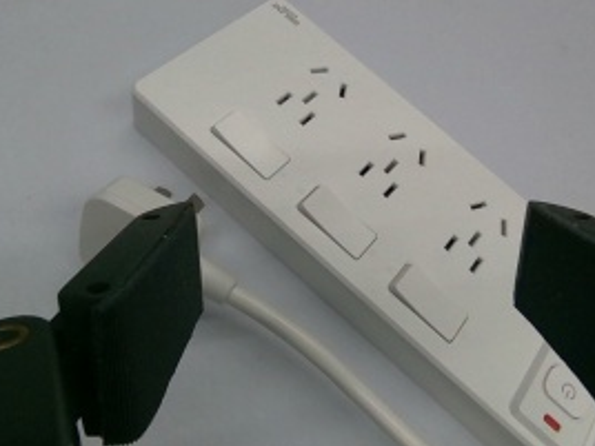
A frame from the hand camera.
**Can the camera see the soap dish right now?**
No

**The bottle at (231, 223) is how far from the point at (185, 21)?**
Not in the image

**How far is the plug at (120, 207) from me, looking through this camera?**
150mm

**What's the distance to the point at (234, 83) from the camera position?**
194mm

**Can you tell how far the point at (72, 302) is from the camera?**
72mm

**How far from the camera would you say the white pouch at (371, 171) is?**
No white pouch visible

